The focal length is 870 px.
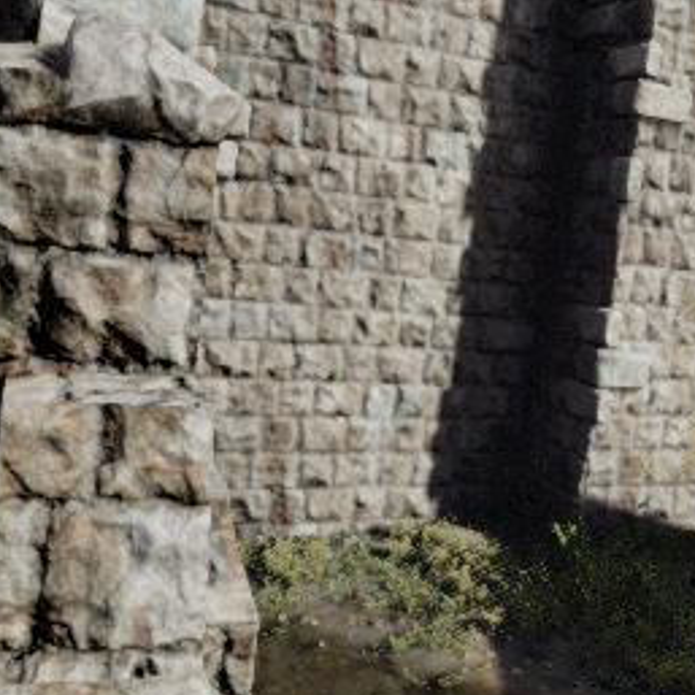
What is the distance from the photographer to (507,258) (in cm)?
1027

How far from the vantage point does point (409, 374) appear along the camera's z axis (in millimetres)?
10049

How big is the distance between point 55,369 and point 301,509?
6522 mm

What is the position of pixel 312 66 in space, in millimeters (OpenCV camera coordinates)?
(-370, -2943, 8941)

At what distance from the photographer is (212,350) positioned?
9087 mm

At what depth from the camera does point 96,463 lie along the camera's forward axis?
3.16m

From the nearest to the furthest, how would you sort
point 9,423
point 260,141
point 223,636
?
point 9,423 < point 223,636 < point 260,141

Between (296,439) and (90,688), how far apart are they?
661 cm

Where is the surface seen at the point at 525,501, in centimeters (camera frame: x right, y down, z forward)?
(216, 186, 1061)

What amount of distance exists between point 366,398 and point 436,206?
2.32 m

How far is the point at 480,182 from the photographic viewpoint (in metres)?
9.95

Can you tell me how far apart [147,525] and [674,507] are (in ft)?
27.9

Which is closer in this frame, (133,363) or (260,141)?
(133,363)

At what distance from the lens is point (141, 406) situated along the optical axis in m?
3.22

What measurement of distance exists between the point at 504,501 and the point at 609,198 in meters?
3.92

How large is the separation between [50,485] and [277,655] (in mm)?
5376

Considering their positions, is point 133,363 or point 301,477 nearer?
point 133,363

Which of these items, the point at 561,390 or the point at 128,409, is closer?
the point at 128,409

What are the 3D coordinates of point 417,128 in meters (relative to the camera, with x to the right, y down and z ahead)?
(0.78, -2.44, 9.53)

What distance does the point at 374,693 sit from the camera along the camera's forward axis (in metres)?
7.55

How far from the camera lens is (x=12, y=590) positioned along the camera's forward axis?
10.0 feet

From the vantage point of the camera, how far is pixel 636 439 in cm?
986

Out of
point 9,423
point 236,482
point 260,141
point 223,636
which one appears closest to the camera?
point 9,423
